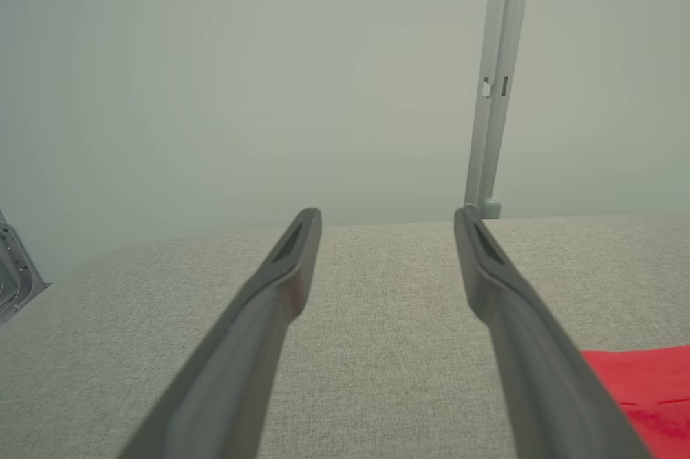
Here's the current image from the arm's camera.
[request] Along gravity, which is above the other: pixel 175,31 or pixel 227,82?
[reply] Pixel 175,31.
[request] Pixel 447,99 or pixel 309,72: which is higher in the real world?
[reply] Pixel 309,72.
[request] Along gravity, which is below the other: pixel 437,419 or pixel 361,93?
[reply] Pixel 437,419.
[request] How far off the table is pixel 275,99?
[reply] Around 0.11 m.
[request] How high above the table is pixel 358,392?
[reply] Around 0.00 m.
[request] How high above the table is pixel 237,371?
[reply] Around 0.15 m.
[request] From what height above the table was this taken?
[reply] Around 0.20 m.
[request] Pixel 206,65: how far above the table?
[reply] Around 0.18 m.
